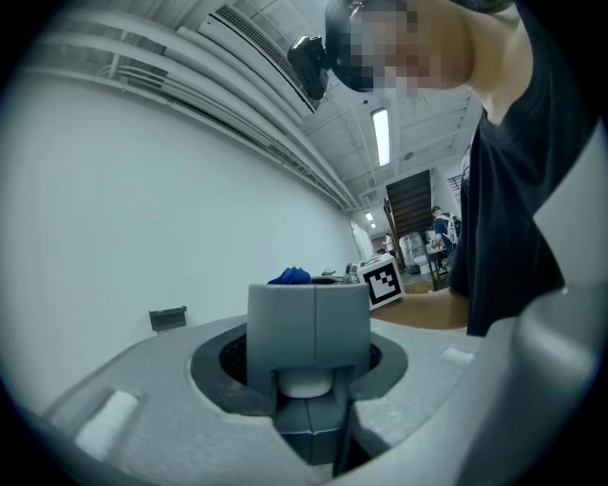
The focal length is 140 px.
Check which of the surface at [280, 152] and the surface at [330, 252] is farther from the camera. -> The surface at [330, 252] is further away.
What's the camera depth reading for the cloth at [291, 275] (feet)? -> Maybe 0.8 ft.
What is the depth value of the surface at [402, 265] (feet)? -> Approximately 12.5 ft.
